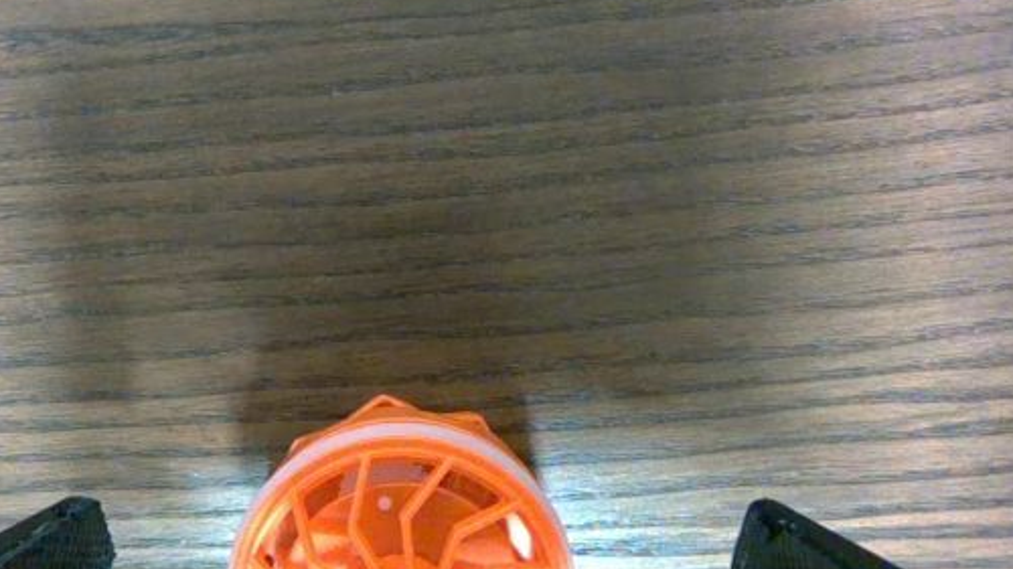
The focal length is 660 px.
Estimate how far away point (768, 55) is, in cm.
11.2
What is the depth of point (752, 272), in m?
0.12
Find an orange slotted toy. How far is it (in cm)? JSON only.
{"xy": [402, 557], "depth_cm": 9.3}
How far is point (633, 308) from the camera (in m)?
0.12
